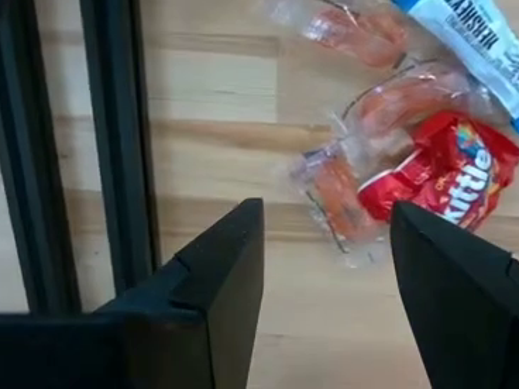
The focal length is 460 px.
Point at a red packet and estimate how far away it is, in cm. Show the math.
Pixel: (442, 172)
Endpoints: (412, 151), (486, 219)
Apparent size = sqrt((486 - 412)**2 + (219 - 151)**2) = 100 px
Real size ~ 4.6 cm
Distance = focal length * real size / apparent size = 460 * 4.6 / 100 = 21.2 cm
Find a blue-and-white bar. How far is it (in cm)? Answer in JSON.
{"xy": [490, 37], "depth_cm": 19.4}
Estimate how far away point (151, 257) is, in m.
0.251
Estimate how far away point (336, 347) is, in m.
0.271
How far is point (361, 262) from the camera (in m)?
0.250
